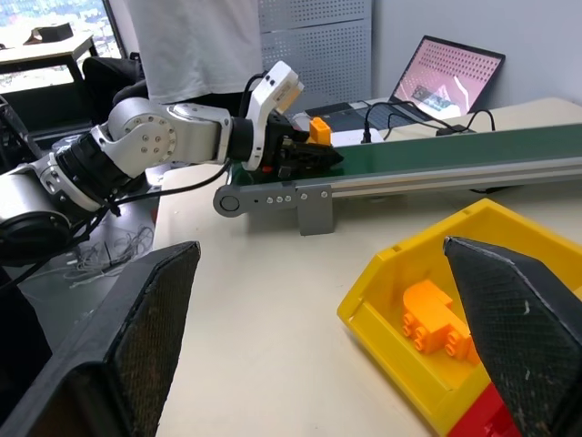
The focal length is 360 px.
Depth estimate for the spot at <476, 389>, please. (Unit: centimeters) Roughly 20.8 centimeters.
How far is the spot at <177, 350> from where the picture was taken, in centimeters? Roughly 8.4 centimeters.
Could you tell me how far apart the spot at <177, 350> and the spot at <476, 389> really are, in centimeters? Roughly 19.7 centimeters.
